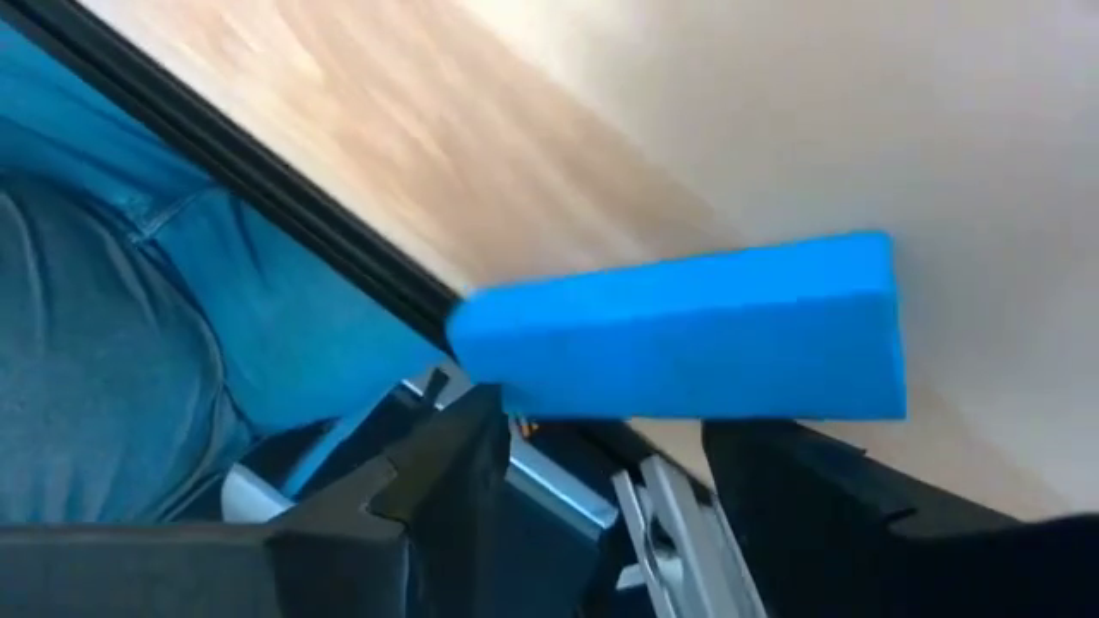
Tell me the actual length of the small blue block.
=> It's 7.2 cm long.
